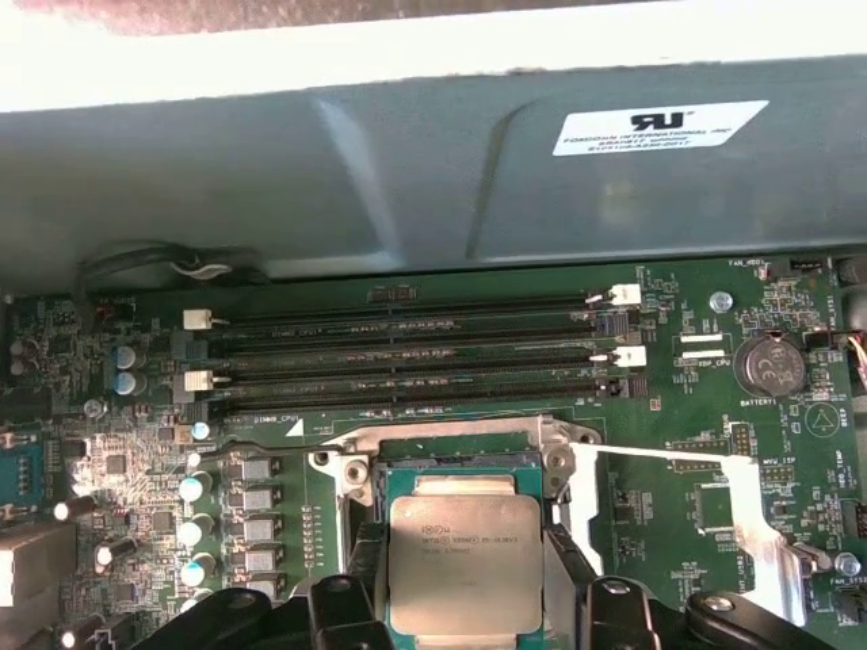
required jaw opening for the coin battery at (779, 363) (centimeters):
2.3
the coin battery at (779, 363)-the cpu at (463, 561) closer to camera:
cpu
